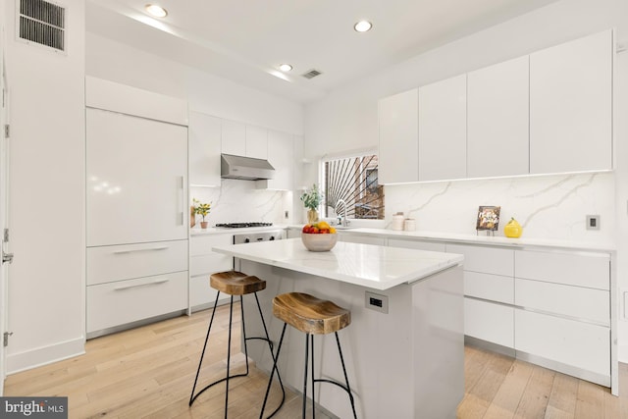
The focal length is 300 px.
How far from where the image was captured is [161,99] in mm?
3113

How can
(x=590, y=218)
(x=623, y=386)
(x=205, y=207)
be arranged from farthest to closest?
(x=205, y=207), (x=590, y=218), (x=623, y=386)

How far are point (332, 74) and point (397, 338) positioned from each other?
11.4ft

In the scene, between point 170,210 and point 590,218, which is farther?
point 170,210

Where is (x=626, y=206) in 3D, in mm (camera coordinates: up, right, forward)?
(23, 2389, 2328)

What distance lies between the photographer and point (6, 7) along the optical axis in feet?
7.23

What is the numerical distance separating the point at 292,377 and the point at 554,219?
252cm

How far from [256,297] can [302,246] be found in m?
0.49

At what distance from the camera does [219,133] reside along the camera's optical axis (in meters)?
3.88

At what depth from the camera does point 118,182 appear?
283cm

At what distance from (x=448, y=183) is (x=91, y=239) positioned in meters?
3.51

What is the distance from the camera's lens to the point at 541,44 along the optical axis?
2.71 metres

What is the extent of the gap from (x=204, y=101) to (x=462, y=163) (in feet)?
10.3

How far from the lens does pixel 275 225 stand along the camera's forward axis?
175 inches

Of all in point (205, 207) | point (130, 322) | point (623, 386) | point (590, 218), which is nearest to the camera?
point (623, 386)

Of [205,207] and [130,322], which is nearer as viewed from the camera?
[130,322]

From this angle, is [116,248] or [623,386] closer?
[623,386]

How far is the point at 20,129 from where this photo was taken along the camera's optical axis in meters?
2.20

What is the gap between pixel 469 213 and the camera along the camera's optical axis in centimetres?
313

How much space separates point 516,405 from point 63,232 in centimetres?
341

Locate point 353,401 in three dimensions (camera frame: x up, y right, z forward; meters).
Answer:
(-1.01, 0.21, 1.60)

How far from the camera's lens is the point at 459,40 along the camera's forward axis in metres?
3.21

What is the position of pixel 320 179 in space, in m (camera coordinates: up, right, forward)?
(0.48, 0.10, 4.77)
